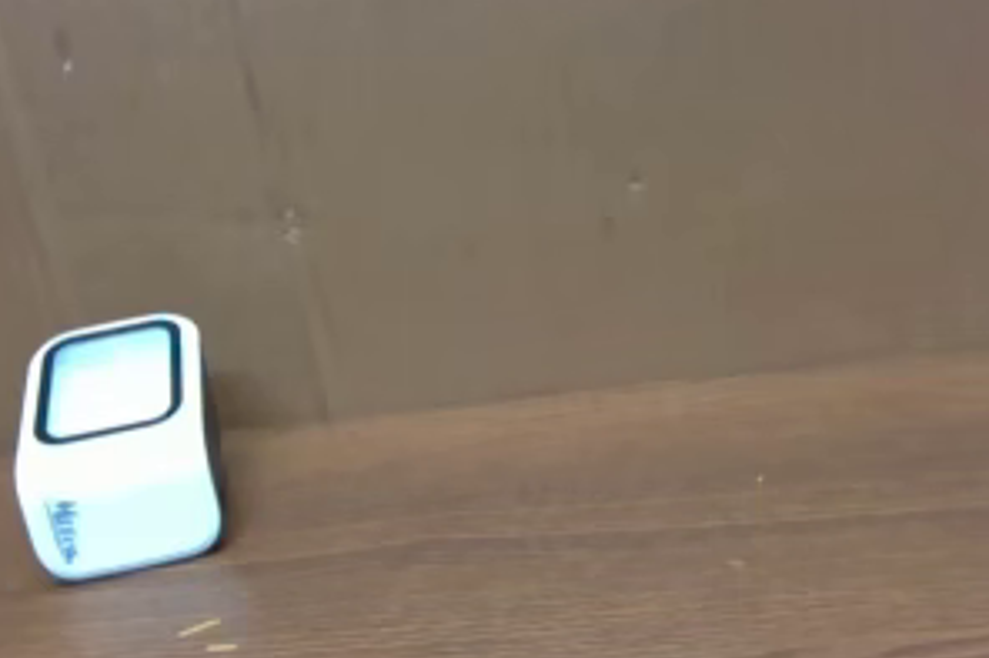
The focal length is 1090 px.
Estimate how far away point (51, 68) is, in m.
0.582
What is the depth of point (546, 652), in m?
0.419
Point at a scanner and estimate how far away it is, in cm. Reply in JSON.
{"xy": [115, 445], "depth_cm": 51.0}
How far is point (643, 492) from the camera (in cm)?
51.8
